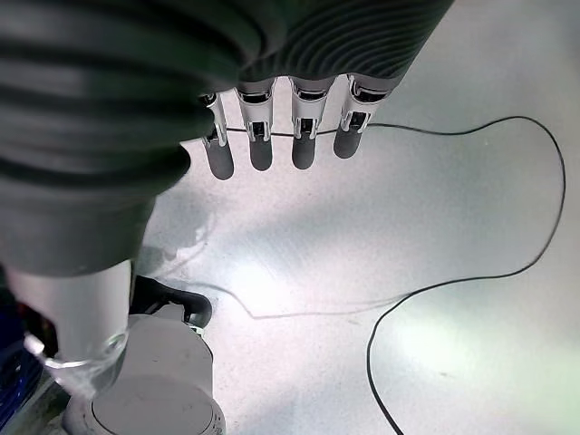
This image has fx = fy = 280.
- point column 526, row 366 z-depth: 70.6 centimeters.
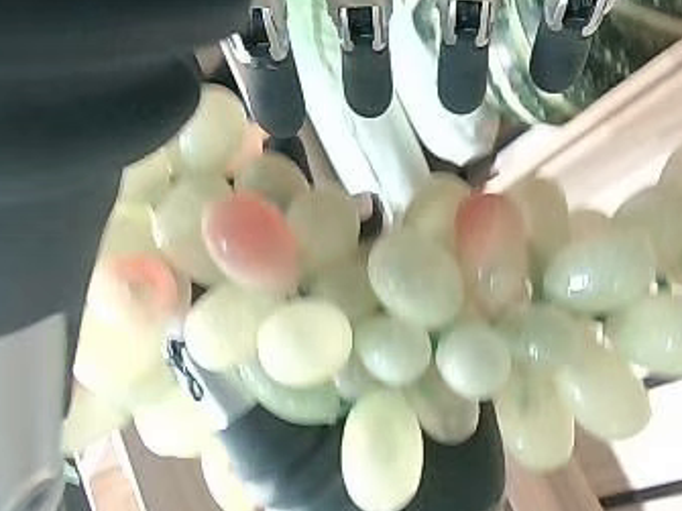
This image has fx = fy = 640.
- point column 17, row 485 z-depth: 7.7 centimeters.
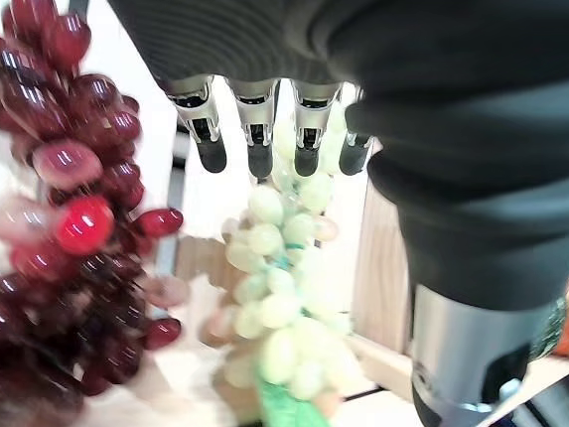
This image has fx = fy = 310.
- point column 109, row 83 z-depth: 14.5 centimeters.
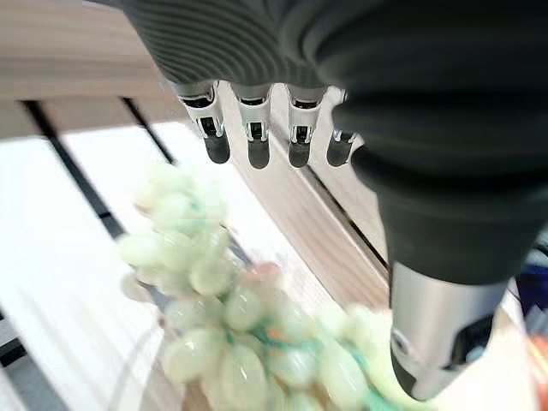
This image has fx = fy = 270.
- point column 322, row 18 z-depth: 4.6 centimeters.
